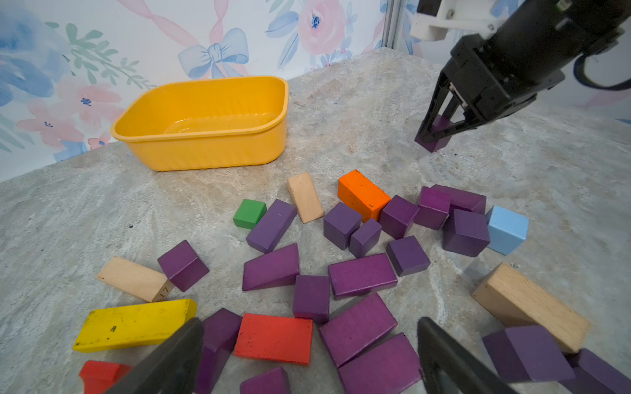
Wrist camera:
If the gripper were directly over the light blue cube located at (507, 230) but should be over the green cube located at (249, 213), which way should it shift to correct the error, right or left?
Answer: left
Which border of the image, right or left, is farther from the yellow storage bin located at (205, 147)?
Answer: right
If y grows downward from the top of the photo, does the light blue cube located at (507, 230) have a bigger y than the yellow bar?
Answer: no
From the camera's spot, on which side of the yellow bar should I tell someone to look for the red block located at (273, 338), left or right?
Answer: right
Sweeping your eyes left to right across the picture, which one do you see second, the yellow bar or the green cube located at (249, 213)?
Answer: the green cube
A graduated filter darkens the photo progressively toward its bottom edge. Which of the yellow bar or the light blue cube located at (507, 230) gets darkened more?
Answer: the yellow bar
